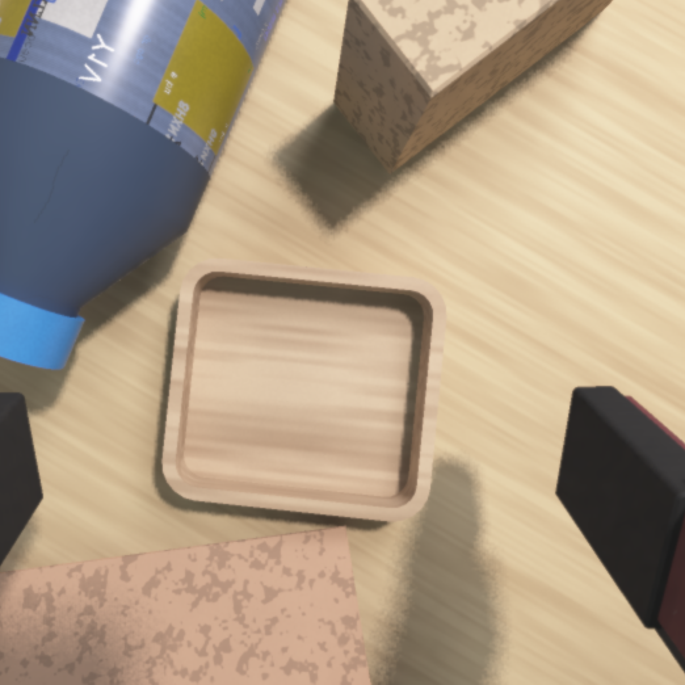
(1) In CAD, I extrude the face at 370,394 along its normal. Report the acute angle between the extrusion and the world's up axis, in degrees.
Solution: 0
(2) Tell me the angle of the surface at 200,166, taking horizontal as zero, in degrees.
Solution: 78
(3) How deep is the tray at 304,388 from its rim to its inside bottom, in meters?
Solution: 0.012
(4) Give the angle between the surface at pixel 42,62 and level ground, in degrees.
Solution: 6
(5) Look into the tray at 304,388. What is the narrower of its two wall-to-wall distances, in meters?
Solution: 0.058
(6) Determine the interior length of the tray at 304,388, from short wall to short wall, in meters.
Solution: 0.065
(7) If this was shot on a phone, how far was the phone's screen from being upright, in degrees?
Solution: 86
